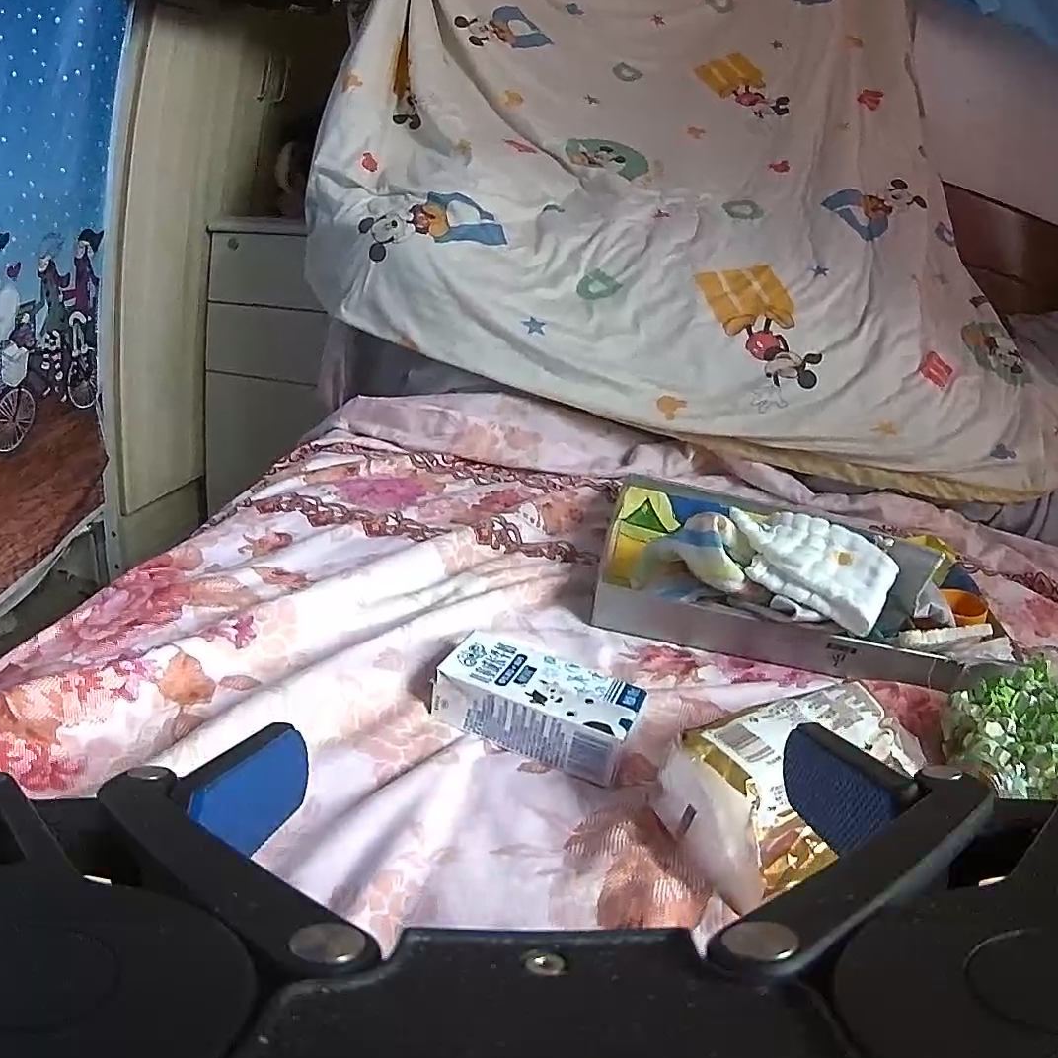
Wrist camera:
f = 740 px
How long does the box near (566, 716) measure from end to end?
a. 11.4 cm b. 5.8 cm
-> a.
